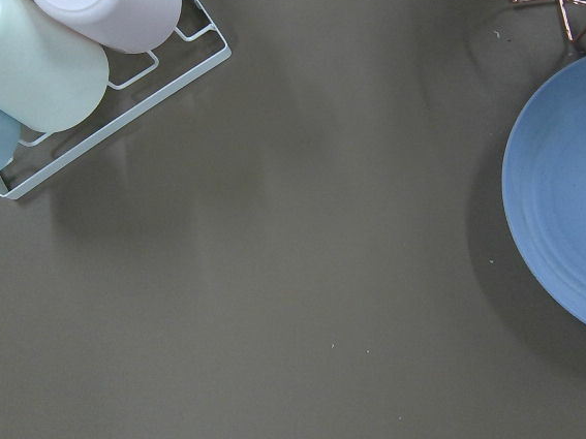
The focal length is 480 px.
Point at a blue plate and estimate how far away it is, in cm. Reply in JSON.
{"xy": [575, 154], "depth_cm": 37.8}
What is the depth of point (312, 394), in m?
0.362
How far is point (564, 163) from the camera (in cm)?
37.7
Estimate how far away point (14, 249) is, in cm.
40.3
